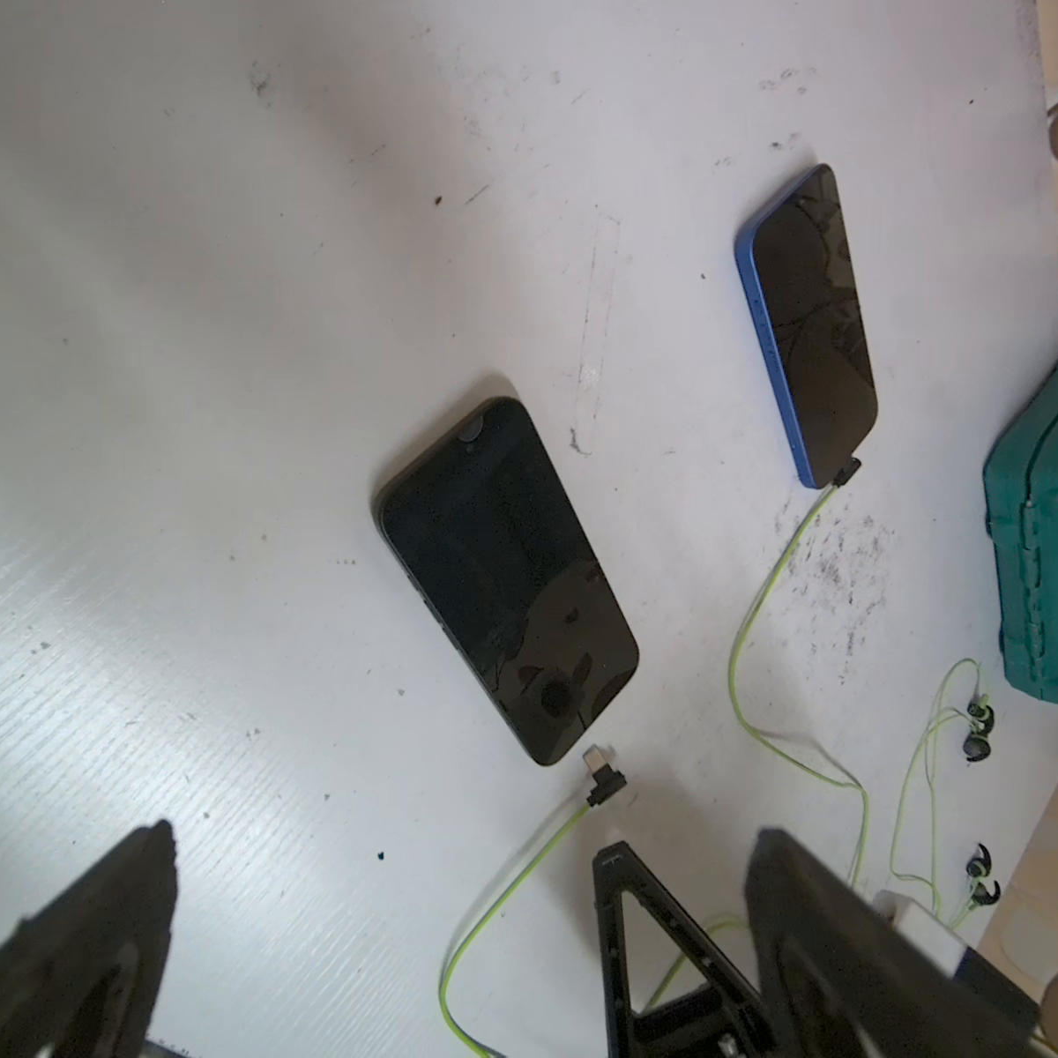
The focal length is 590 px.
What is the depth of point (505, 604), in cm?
23.6
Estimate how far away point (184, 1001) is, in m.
0.205
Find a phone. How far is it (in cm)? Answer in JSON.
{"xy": [478, 523], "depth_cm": 22.4}
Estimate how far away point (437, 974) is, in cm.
25.9
